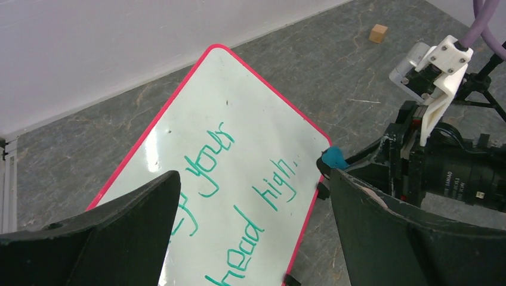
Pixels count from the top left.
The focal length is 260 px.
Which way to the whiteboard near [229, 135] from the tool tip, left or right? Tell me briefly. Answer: Confirmed: left.
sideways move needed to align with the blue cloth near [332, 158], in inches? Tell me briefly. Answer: From here, 3.9 inches to the right.
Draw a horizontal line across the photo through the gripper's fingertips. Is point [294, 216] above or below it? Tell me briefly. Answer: In the photo, point [294, 216] is below the gripper's fingertips.
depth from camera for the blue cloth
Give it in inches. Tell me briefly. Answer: Estimated at 12.8 inches.
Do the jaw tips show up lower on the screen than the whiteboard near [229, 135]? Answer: Yes.
